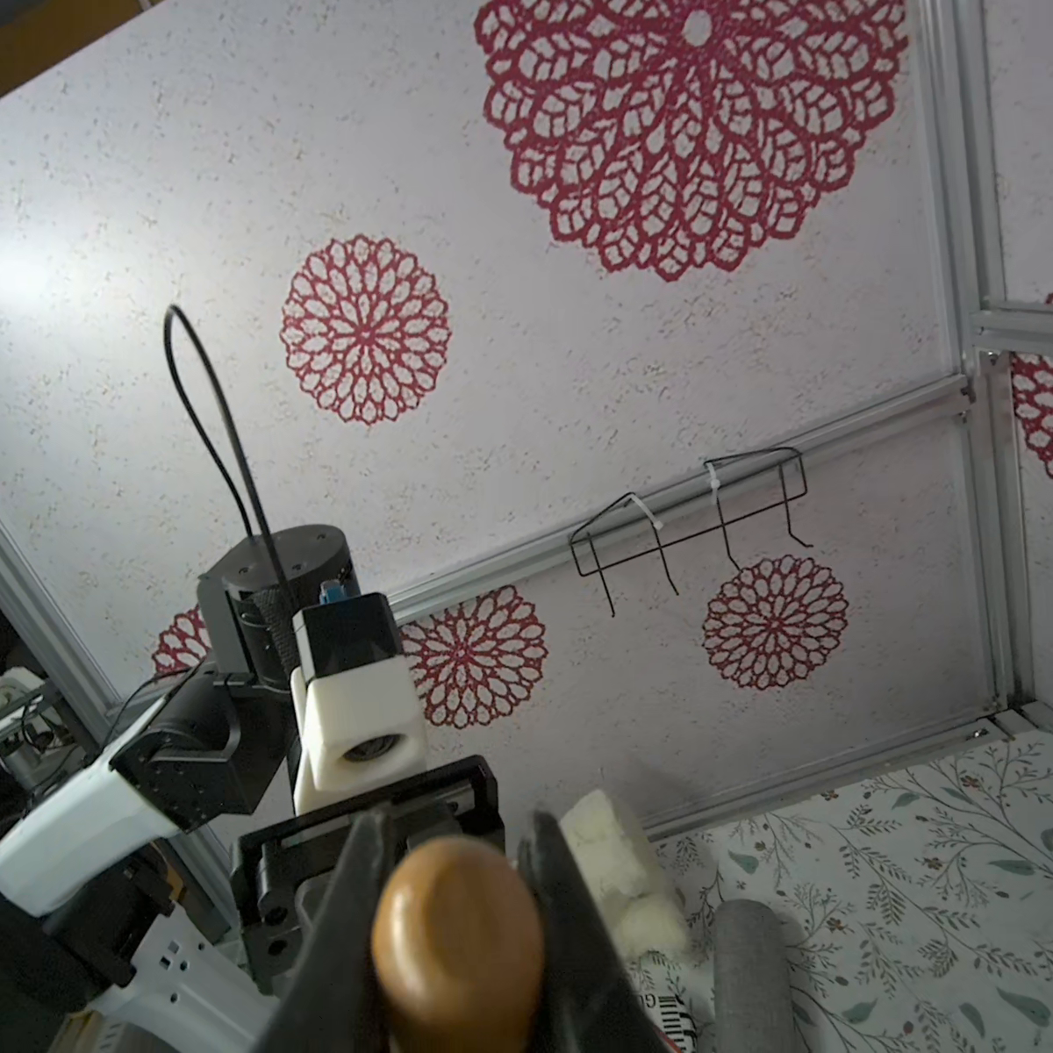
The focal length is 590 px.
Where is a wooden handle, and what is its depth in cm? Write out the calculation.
Pixel: (454, 941)
Endpoints: (372, 944), (542, 944)
Size in pixels = 542 - 372 = 170 px
Actual size: about 1.8 cm
Depth = focal length * actual size / size in pixels = 590 * 1.8 / 170 = 6.2 cm
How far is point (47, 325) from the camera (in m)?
0.60
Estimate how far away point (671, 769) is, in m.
0.78
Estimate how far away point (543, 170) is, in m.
0.55
